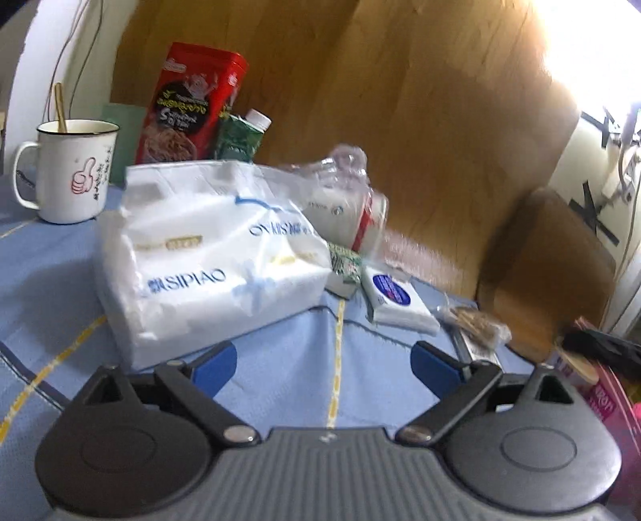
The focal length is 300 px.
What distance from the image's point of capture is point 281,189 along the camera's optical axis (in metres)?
0.207

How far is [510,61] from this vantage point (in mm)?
305

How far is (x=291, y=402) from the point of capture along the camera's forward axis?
0.517 ft

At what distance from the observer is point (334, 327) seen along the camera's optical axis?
0.777ft

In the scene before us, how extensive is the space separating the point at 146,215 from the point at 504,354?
0.391 m

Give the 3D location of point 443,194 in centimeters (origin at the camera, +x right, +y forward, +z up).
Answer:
(17.9, 42.7, 12.4)

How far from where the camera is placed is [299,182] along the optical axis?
214mm

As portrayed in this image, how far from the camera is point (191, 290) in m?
0.139

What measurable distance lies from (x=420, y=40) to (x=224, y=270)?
40.9 cm

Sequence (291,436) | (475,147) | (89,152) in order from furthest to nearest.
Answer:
(475,147)
(89,152)
(291,436)

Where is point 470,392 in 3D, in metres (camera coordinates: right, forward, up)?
(0.041, 0.075, -0.034)

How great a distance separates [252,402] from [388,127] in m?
0.387

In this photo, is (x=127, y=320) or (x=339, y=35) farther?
(x=339, y=35)

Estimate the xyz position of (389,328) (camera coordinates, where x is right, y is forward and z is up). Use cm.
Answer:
(5.7, 26.9, -4.9)

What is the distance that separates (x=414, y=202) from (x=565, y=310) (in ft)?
1.258

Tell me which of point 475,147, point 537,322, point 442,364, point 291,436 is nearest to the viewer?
point 291,436

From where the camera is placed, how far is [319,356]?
199 millimetres

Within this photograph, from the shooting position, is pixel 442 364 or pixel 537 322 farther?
pixel 537 322

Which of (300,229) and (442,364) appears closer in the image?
(442,364)

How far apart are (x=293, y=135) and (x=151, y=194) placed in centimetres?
31.6

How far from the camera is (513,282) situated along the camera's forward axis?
17.59 inches

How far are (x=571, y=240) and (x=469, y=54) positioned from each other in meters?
0.366

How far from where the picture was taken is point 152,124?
0.260 meters
